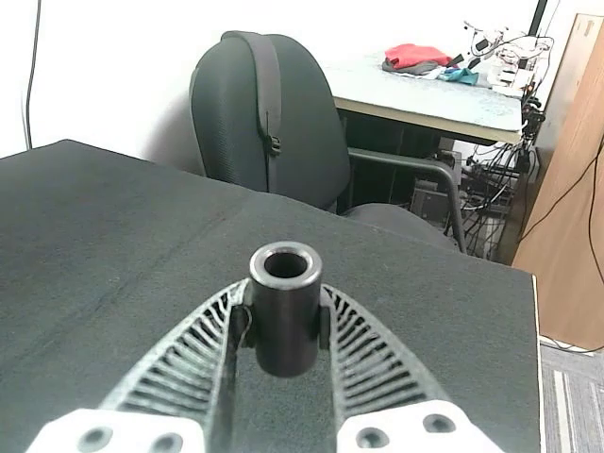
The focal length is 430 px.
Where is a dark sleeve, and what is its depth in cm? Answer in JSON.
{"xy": [283, 354], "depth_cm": 12.4}
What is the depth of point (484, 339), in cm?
32.7
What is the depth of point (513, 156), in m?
1.817
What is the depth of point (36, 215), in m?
0.430
